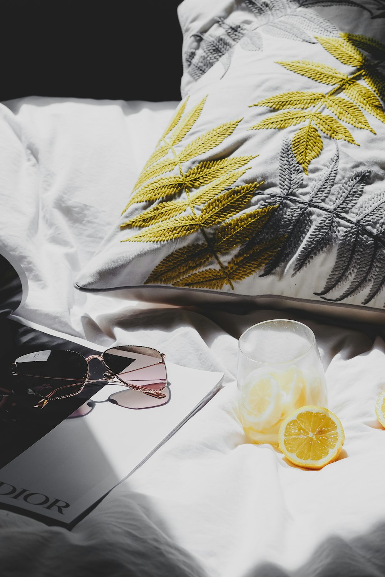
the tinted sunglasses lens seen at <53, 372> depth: 63.9 centimetres
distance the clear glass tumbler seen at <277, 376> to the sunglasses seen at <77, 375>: 18.9 centimetres
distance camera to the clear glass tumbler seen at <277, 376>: 56.5 centimetres
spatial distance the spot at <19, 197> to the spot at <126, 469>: 43.1 centimetres
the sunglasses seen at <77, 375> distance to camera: 63.3 centimetres
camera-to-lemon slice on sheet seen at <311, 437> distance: 55.1 centimetres
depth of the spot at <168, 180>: 71.9 centimetres
